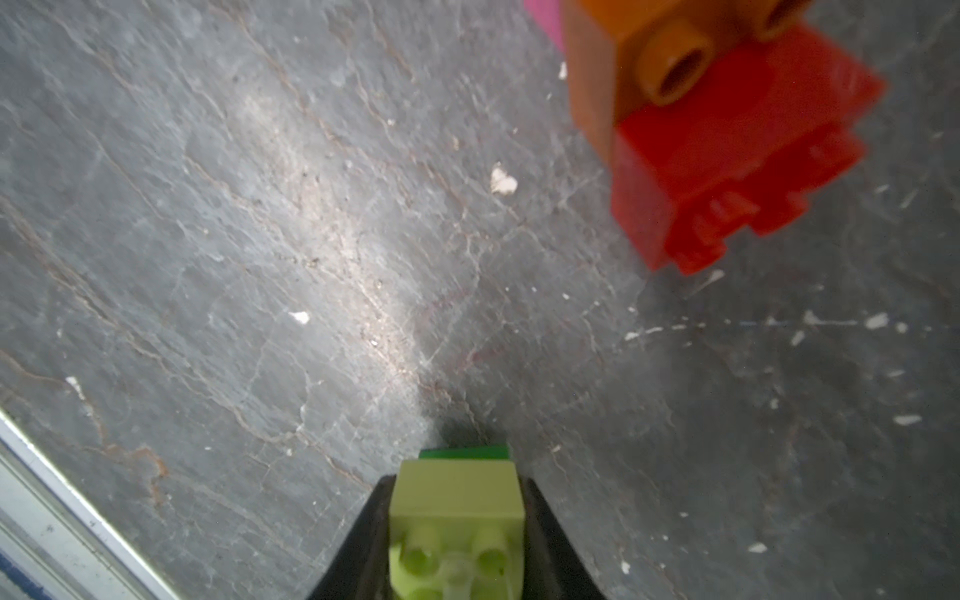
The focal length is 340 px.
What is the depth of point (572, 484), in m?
0.12
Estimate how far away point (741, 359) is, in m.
0.10
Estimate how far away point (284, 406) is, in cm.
11.6
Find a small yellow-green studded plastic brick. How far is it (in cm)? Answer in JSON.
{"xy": [458, 501], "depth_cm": 8.0}
